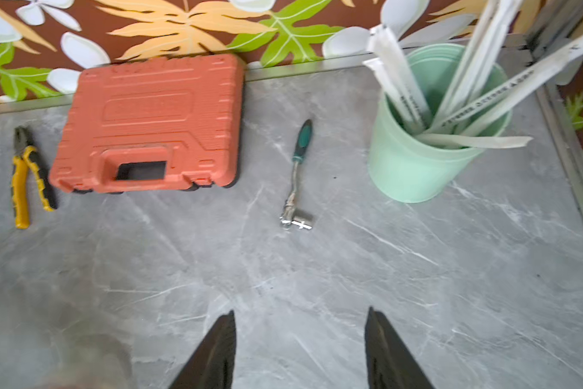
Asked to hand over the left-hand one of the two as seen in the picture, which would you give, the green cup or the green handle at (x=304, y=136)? the green handle
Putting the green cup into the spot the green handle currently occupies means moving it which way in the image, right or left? left
